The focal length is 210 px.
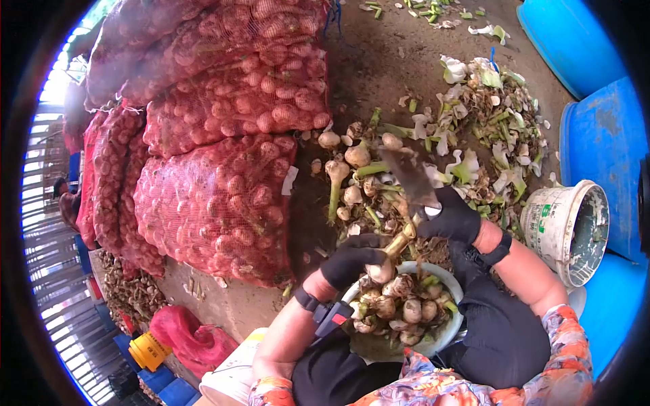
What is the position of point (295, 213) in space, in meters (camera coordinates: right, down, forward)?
(-0.119, 0.020, 0.565)

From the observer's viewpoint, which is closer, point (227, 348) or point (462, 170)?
point (462, 170)

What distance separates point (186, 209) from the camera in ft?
1.42

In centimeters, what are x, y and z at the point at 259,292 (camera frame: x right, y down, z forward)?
(-26.1, 28.5, 60.9)

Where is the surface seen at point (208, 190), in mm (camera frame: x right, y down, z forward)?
(-302, -37, 411)

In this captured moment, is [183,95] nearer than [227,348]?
Yes

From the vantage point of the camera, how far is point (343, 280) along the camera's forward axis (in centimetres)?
30.4

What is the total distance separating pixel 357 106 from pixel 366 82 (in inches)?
3.27

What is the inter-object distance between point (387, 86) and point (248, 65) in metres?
0.38

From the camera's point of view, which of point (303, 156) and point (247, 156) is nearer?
point (247, 156)

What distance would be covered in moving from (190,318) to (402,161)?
1084 millimetres

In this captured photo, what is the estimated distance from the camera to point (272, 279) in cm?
49.3

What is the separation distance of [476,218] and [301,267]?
45.3 centimetres

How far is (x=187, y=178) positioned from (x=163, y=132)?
0.20 meters

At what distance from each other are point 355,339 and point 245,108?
2.271 feet

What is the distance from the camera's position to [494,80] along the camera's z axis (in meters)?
0.36

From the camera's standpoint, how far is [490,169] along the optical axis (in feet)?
1.51

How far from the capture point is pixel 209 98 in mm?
408

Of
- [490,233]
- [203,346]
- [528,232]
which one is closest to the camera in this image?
[490,233]

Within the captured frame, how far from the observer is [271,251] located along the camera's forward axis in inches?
19.19

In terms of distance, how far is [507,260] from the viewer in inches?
8.84

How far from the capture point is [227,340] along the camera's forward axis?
0.68 meters

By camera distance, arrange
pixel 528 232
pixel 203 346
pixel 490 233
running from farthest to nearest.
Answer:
pixel 203 346 → pixel 528 232 → pixel 490 233
